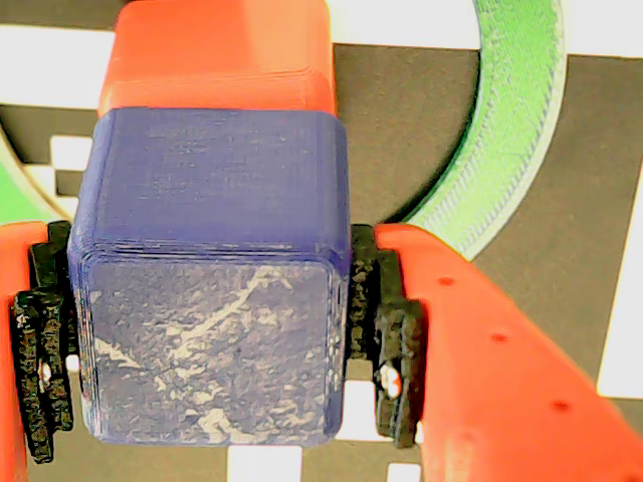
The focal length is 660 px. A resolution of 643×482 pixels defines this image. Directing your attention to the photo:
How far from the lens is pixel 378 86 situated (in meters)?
0.169

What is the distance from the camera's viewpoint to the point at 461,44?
16.6 centimetres

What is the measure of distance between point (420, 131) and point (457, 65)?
1.9 centimetres

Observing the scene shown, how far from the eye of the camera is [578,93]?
0.169 metres

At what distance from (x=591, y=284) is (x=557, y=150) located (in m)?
0.043

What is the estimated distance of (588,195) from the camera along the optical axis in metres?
0.179

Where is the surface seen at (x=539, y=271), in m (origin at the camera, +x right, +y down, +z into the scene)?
(0.056, 0.010, 0.188)

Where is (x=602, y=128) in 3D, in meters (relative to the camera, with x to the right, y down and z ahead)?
(0.069, -0.029, 0.172)

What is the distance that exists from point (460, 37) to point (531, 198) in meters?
0.048

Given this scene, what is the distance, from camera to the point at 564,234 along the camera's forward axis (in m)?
0.184

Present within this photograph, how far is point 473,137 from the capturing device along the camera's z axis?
173 mm

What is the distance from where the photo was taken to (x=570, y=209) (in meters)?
0.181

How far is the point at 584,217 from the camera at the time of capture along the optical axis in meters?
0.182

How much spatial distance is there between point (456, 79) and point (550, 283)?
0.065 metres

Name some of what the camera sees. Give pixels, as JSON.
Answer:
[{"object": "green circle", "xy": [502, 130]}, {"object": "blue cube", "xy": [210, 290]}, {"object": "red cube", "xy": [216, 55]}]
